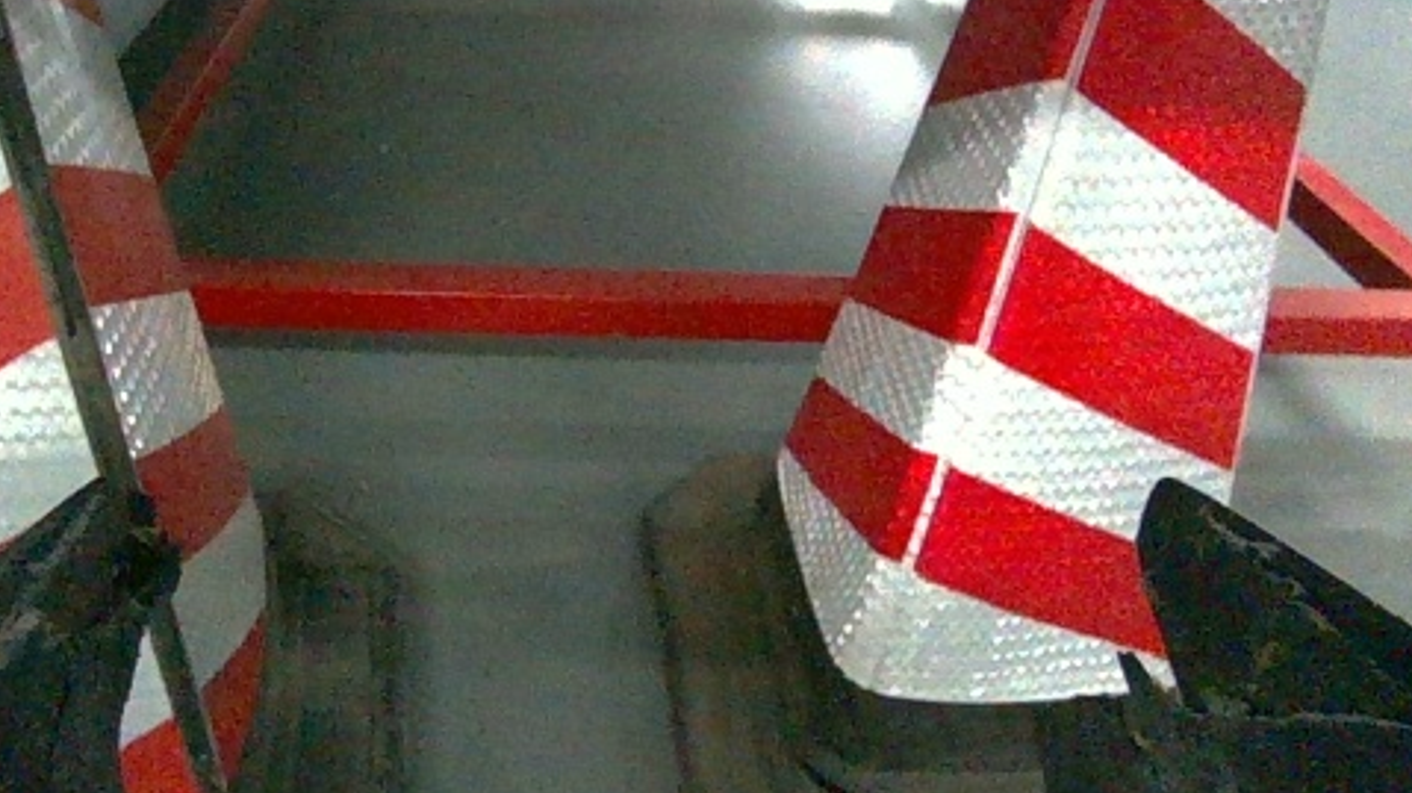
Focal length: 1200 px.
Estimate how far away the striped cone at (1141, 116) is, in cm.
53.7
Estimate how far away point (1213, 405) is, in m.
0.579
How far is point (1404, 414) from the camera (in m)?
1.053
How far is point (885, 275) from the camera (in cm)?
66.0
